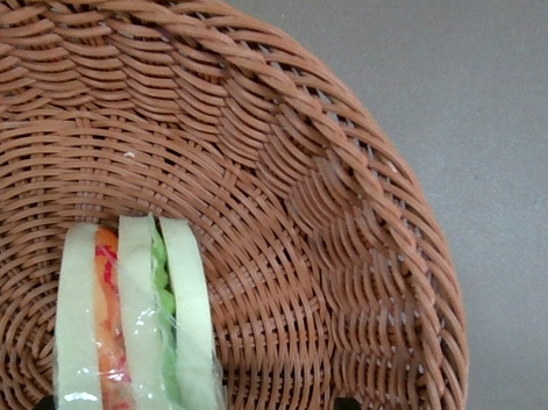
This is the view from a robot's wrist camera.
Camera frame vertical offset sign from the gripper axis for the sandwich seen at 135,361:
up
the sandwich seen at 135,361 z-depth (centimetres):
14.3
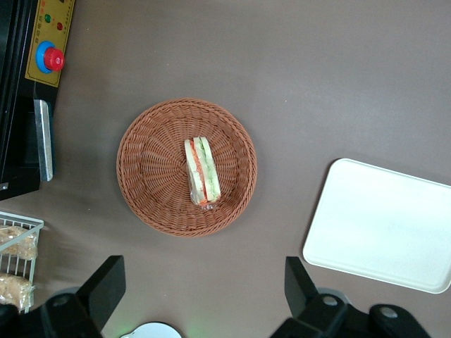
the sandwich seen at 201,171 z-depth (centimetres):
54.6
